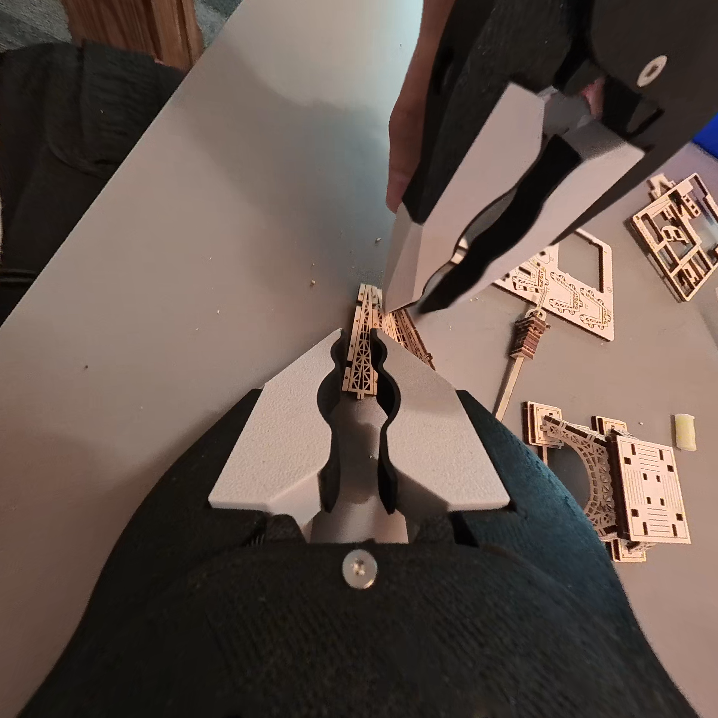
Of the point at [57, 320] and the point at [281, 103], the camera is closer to the point at [57, 320].
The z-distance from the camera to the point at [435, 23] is 89 mm.
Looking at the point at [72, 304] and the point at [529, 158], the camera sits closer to the point at [529, 158].
